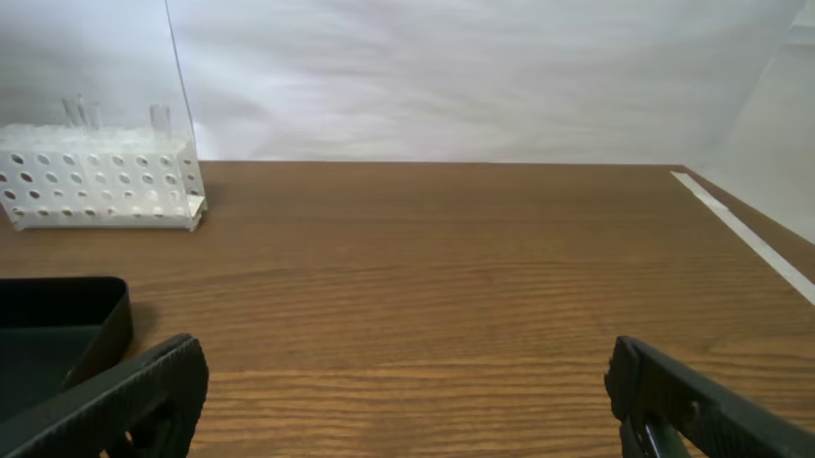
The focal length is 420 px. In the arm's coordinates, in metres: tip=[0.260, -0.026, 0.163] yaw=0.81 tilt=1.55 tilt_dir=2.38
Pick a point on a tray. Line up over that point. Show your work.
Tray: at (66, 323)
Where the gripper would land: below the image
Gap right in the image ≈ -0.258 m
Gap up in the image ≈ 0.169 m
Image right, in the arm's axes = (cos(yaw), sin(yaw)) = (cos(0.81), sin(0.81)) = (0.689, 0.724)
Image up, in the arm's axes = (-sin(yaw), cos(yaw)) = (-0.724, 0.689)
Move = gap right × image right + gap up × image up = -0.258 × (0.689, 0.724) + 0.169 × (-0.724, 0.689) = (-0.300, -0.070) m
Goal = tip + move = (0.260, -0.026) + (-0.300, -0.070) = (-0.040, -0.096) m
Distance to move = √((-0.300)² + (-0.070)²) = 0.308 m
Lined up before moving (within 0.02 m)? 0.308 ≥ 0.02, so no
